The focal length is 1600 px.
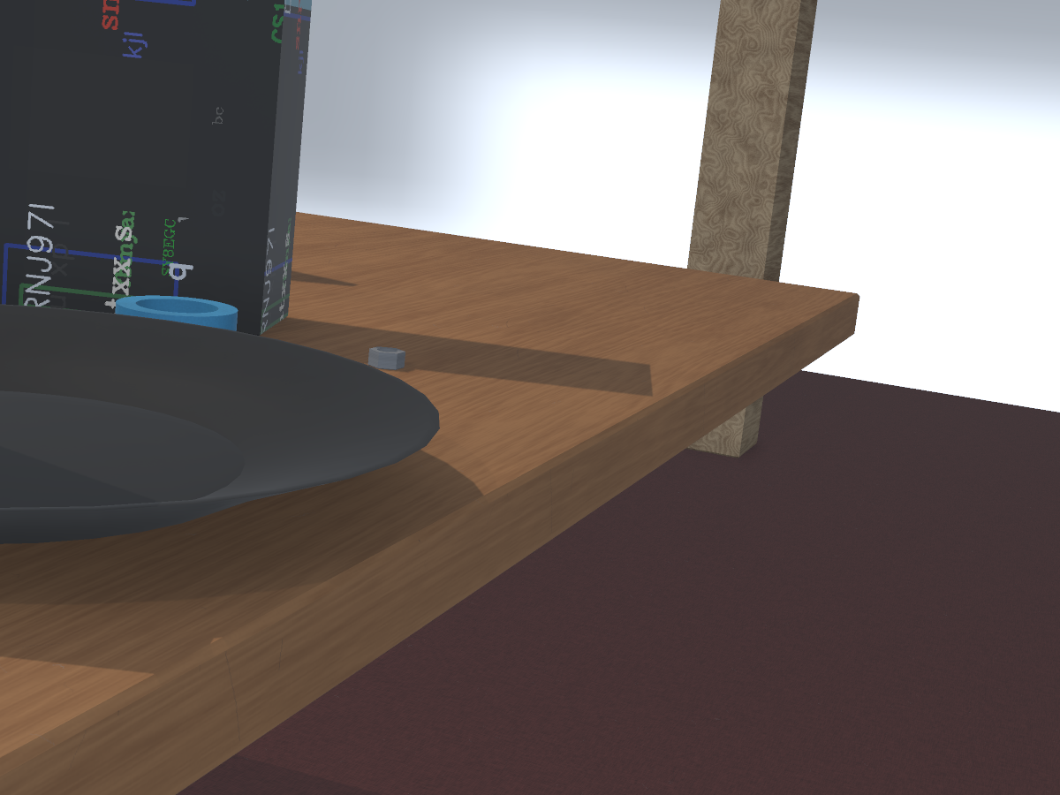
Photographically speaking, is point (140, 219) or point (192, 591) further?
point (140, 219)

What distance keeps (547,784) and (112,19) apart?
1358 millimetres

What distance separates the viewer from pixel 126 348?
21.71 inches

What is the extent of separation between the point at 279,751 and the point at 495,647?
19.13 inches

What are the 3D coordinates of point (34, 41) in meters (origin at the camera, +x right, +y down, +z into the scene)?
(-0.208, -0.149, 0.670)

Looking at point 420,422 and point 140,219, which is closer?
point 420,422

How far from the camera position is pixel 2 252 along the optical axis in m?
0.688

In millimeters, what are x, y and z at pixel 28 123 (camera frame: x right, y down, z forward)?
(-212, -116, 677)

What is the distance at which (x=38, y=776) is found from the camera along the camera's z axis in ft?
0.916

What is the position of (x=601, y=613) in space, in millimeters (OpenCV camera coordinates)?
(112, 336, 2487)

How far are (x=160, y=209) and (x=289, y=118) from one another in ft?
0.227

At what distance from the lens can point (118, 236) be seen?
684 mm

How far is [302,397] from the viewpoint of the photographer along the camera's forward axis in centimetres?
51.1

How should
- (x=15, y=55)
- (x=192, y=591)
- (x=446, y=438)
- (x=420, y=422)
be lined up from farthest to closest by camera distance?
(x=15, y=55), (x=446, y=438), (x=420, y=422), (x=192, y=591)

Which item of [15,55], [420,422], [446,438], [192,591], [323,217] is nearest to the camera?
[192,591]

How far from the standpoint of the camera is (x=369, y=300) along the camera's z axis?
0.824m

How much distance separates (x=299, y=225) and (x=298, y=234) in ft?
0.186

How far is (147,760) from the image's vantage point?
31.3 centimetres

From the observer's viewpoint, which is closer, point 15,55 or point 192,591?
point 192,591

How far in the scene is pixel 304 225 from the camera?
1143 mm

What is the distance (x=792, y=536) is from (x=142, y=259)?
8.114 feet

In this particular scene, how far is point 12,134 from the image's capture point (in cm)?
67.8

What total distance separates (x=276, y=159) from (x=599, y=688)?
1.590 m
